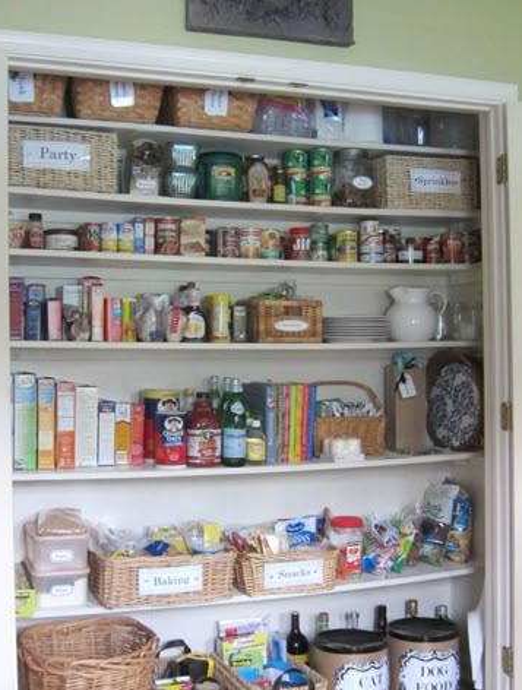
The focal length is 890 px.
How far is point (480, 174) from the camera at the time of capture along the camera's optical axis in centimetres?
340

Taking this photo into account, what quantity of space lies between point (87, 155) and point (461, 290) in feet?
5.32

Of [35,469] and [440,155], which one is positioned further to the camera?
[440,155]

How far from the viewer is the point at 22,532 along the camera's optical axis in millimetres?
3133

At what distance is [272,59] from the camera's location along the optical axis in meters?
2.81

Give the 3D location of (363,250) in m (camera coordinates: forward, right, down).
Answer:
(3.42, 0.39, -0.36)

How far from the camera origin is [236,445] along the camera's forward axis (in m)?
3.12

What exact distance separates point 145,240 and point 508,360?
1.31 metres

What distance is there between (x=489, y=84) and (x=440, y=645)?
2.00 meters

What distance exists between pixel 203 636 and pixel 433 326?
150 cm

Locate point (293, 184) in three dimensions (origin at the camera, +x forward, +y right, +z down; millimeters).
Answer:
(3334, 120, -597)

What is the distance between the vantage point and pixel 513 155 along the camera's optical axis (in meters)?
3.02

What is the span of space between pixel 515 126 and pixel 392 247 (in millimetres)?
689

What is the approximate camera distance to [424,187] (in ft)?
11.3

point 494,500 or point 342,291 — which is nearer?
point 494,500

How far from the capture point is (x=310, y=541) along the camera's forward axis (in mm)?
3311

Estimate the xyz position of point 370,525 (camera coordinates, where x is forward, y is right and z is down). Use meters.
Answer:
(3.55, 0.44, 0.73)

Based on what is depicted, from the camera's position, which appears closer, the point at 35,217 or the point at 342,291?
the point at 35,217

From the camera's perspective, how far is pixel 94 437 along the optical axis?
3051 millimetres

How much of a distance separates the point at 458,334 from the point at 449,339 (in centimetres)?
5

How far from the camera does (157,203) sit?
308cm
